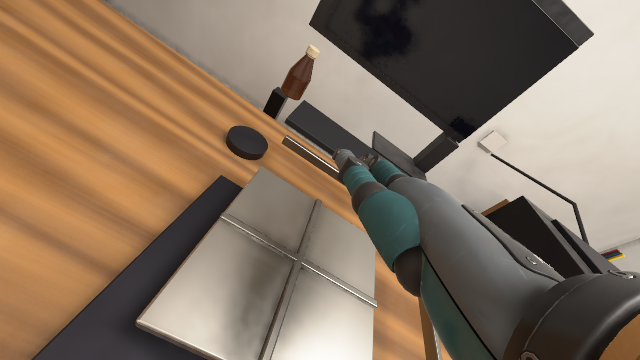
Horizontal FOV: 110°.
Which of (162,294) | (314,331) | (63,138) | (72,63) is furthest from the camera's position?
(72,63)

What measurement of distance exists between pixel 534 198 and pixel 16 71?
2.368 meters

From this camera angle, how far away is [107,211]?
0.726ft

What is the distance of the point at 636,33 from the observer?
1068mm

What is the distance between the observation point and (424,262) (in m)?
0.083

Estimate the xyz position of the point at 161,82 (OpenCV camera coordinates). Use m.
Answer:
(-0.263, -0.162, 0.375)

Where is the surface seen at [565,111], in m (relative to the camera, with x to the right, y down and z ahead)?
(1.415, -0.395, 1.302)

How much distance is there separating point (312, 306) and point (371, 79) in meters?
1.476

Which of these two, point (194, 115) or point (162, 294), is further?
point (194, 115)

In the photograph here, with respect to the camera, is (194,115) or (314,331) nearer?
(314,331)

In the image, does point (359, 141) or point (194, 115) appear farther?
point (359, 141)

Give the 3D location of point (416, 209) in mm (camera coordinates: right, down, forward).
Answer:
(43, 13, 101)

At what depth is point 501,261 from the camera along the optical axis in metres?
0.069

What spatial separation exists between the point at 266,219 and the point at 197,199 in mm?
93

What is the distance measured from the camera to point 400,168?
683 mm

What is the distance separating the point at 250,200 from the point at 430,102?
61.5 centimetres

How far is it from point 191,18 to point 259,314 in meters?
1.885

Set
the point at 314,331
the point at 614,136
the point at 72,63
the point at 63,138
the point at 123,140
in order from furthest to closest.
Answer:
1. the point at 614,136
2. the point at 72,63
3. the point at 123,140
4. the point at 63,138
5. the point at 314,331

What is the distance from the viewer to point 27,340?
151mm

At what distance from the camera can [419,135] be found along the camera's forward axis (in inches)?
61.52

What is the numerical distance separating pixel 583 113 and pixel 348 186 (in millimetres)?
1915

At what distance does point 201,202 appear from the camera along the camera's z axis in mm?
260

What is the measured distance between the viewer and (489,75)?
1.903 feet
